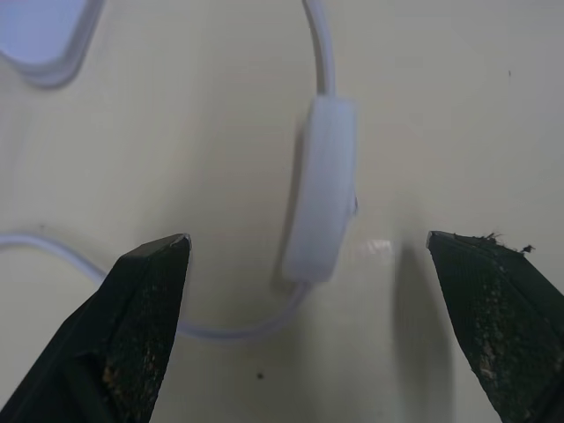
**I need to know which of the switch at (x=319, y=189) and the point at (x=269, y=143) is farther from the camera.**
the point at (x=269, y=143)

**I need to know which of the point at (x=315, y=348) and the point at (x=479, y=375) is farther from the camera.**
the point at (x=315, y=348)

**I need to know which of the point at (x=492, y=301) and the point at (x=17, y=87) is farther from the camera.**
the point at (x=17, y=87)

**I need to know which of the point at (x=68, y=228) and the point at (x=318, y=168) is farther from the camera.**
the point at (x=68, y=228)

